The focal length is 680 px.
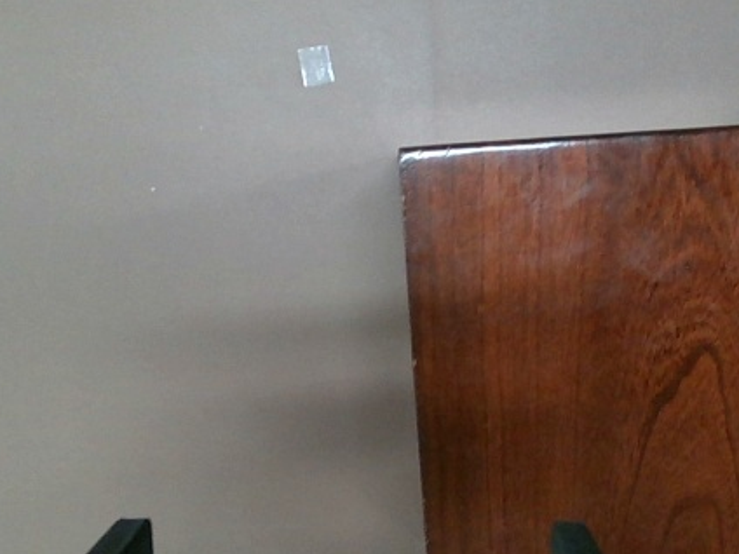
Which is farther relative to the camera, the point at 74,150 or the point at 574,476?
the point at 74,150

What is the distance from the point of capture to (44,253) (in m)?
0.57

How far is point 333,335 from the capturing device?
0.57 m

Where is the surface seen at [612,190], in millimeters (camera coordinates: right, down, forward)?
(125, -44, 343)

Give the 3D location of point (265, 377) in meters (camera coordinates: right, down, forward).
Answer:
(-0.089, 0.086, 0.583)

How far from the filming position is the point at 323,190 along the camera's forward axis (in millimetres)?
557

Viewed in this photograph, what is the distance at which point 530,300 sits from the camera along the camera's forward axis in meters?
0.35

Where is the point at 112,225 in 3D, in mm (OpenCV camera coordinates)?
(-213, -43, 567)

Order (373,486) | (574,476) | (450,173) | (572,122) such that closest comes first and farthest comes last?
(450,173), (574,476), (572,122), (373,486)

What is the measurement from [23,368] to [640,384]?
50.0 cm

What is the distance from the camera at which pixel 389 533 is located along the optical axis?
601 millimetres

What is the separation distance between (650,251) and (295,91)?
0.32 meters

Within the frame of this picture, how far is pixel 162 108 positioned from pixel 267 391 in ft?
0.82

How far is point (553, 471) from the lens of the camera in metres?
0.37

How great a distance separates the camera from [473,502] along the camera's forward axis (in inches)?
14.58

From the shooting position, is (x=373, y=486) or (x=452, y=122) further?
(x=373, y=486)

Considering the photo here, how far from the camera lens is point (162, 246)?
0.57 m

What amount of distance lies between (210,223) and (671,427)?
0.38 meters

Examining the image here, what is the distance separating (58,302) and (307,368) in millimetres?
217

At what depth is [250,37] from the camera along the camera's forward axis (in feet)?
1.77

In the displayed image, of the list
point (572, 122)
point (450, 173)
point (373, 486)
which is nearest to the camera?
point (450, 173)

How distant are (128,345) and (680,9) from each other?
1.743 ft
